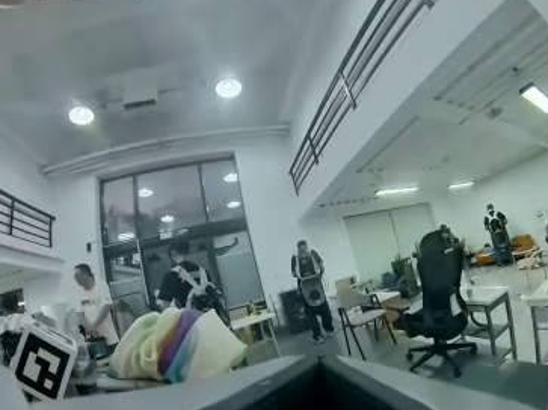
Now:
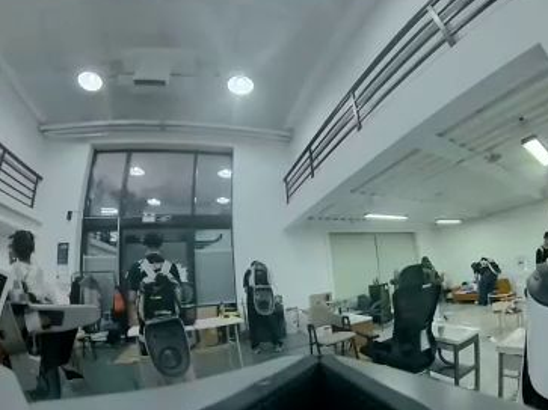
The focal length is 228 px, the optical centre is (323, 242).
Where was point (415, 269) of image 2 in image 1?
[435, 235]
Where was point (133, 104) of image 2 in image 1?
[128, 129]
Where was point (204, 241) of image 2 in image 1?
[223, 247]
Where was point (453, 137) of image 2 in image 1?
[450, 99]
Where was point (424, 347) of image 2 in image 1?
[456, 312]
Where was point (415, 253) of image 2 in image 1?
[433, 223]
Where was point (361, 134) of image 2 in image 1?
[357, 113]
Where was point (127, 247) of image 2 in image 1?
[151, 267]
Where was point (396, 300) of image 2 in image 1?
[421, 272]
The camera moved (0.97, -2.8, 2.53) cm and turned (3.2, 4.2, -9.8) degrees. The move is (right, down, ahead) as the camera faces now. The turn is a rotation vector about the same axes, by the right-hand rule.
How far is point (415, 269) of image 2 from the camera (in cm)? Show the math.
Same point in image 1: (435, 235)
Lens distortion: too large to triangulate
Depth by eye: about 165.5 cm
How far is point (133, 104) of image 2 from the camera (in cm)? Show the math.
Same point in image 1: (128, 129)
Lens distortion: too large to triangulate
Depth by eye: about 409.7 cm
